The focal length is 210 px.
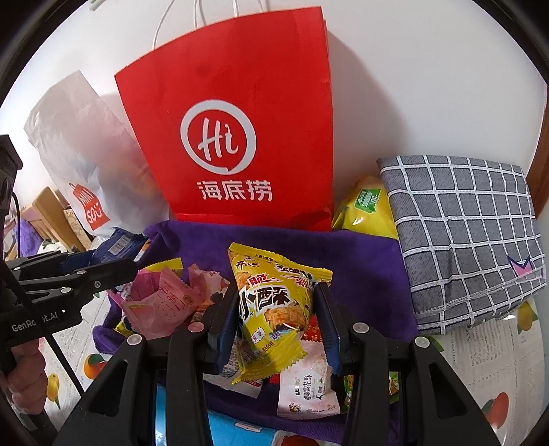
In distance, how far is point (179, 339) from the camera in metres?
0.07

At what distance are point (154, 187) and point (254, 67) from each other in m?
0.24

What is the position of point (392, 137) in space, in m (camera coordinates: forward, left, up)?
(0.248, -0.161, 0.137)

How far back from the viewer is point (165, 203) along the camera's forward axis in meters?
0.30

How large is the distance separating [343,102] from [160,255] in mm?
330

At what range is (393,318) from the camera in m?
0.17

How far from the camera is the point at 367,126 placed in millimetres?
247

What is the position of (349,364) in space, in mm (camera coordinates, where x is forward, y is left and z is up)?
(61, -25, -47)

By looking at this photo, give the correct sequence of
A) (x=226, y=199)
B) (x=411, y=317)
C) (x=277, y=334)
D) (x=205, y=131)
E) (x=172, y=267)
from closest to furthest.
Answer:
(x=277, y=334), (x=411, y=317), (x=205, y=131), (x=172, y=267), (x=226, y=199)

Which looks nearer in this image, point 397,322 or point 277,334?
point 277,334

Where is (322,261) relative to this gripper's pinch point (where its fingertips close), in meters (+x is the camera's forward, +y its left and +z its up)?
(0.119, -0.051, 0.003)

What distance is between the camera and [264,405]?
143 millimetres

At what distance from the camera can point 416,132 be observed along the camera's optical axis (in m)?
0.23

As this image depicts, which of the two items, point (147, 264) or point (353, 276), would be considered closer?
point (353, 276)

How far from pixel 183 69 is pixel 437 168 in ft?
1.06

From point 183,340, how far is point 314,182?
18.4cm

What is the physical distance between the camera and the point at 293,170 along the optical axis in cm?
20.1

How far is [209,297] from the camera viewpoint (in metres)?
0.17

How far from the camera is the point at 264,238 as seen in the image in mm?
264

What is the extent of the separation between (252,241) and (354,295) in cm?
14.1

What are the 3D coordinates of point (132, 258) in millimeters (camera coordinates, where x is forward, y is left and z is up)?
(134, 113, -19)

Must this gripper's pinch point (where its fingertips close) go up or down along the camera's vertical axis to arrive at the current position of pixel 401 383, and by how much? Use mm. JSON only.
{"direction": "down", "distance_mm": 21}

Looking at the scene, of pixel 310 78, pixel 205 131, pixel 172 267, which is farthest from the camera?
pixel 172 267

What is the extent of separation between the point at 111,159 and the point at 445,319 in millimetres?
448

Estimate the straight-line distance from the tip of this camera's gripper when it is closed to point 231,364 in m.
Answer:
0.08

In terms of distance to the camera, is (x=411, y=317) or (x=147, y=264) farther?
(x=147, y=264)

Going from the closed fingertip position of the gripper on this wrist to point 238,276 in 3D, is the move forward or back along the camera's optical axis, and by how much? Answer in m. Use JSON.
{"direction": "back", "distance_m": 0.025}
